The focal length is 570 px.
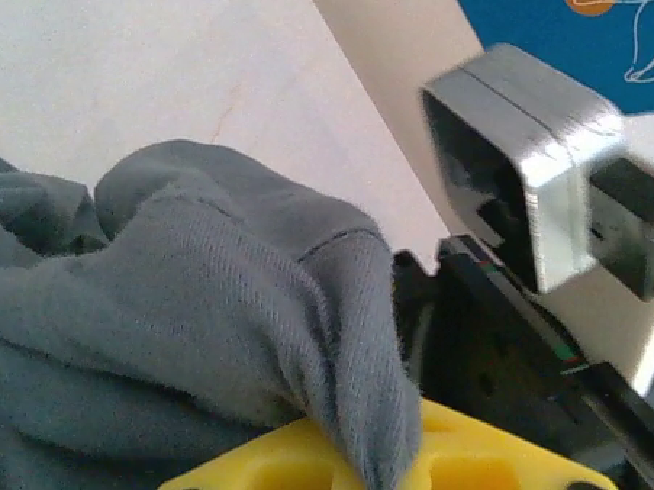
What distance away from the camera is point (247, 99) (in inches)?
20.26

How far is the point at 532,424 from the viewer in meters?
0.137

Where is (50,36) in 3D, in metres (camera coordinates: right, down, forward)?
(-0.187, -0.141, 0.394)

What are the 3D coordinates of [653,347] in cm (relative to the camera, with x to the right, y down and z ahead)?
(8.0, 2.5, 13.5)

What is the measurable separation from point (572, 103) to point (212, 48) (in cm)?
44.9

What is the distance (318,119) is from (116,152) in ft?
0.760

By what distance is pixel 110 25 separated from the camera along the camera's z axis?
43.3cm

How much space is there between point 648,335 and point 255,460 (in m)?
0.108

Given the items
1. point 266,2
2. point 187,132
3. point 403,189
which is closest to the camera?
point 187,132

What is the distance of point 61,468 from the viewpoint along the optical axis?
12.2 centimetres

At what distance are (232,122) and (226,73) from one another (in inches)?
1.95

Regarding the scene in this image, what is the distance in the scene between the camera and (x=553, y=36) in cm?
59.7

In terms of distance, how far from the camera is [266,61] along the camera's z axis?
0.549 m

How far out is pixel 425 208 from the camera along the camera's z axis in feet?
2.220

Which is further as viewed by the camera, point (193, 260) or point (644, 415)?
point (644, 415)

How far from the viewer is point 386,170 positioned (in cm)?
64.1

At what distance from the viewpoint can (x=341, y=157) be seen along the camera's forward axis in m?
0.588

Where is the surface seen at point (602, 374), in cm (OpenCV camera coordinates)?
(6.8, 3.2, 13.7)

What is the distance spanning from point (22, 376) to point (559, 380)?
0.116 metres

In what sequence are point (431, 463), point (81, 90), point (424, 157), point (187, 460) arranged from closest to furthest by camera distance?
point (431, 463) → point (187, 460) → point (81, 90) → point (424, 157)

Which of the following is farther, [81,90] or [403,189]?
[403,189]

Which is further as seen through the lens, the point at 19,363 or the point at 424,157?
the point at 424,157

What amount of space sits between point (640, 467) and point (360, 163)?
50.6 cm
